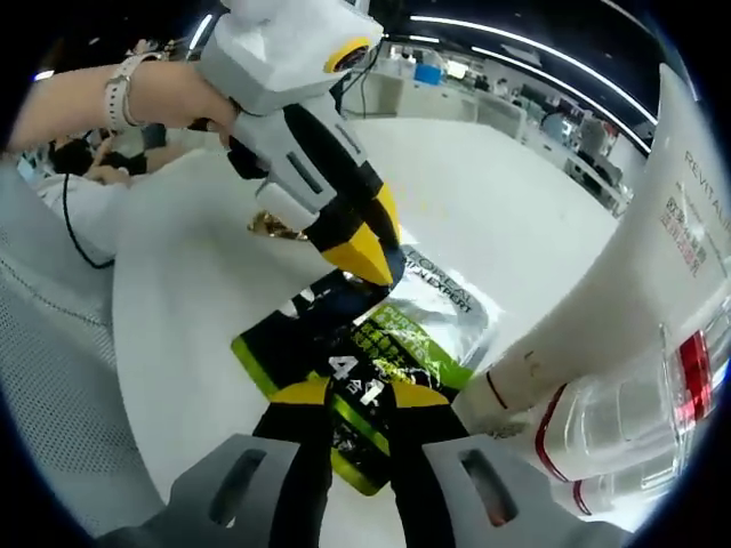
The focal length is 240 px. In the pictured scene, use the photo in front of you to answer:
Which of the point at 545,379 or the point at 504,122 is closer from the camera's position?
the point at 545,379

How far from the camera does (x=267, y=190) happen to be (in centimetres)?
10.3

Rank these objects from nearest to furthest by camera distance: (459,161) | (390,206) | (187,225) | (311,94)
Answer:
(311,94) → (390,206) → (187,225) → (459,161)

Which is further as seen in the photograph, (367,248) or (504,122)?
(504,122)

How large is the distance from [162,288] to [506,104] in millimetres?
2008

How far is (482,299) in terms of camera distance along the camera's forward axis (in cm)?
17.5

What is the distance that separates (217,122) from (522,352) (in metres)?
0.185

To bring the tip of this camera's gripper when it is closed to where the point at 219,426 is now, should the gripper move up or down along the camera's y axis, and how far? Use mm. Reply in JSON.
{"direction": "down", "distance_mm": 27}

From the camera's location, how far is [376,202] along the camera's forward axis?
158mm

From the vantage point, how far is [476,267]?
0.648 ft

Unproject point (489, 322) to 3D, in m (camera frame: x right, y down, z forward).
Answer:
(0.097, 0.035, 0.162)

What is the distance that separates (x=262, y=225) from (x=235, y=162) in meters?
0.092

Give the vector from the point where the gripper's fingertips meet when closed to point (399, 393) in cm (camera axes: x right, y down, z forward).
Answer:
(0.4, -0.7, -3.7)

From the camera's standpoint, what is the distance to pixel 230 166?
0.269 metres

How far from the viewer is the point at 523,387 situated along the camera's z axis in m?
0.076

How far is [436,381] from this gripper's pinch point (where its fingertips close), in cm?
3.5

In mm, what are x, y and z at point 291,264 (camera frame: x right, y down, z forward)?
(-51, -9, 175)

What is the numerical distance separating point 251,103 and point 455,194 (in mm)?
261

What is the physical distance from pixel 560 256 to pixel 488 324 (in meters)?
0.193

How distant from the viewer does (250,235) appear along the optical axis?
18.9 centimetres

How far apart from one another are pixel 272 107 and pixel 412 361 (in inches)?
6.23

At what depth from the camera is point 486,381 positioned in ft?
0.335

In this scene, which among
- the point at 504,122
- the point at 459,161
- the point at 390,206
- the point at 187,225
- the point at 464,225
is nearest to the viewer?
the point at 390,206

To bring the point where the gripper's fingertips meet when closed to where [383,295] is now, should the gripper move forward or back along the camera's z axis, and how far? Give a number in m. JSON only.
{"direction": "forward", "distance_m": 0.039}

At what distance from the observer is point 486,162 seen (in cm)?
40.0

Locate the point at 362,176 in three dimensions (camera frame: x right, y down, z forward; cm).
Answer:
(0.1, -6.4, 14.7)
